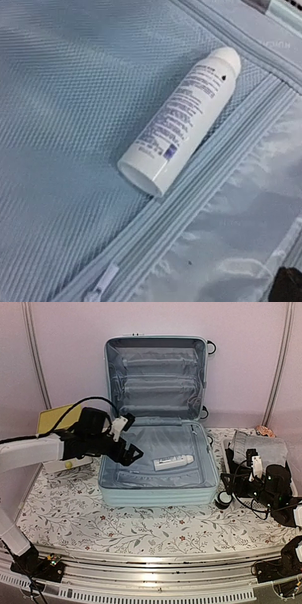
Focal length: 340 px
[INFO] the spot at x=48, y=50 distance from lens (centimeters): 28.4
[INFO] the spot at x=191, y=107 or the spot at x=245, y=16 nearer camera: spot at x=191, y=107
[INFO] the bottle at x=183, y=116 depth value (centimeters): 26.0
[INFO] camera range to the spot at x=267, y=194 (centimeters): 26.8
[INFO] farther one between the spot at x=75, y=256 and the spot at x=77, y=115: spot at x=77, y=115
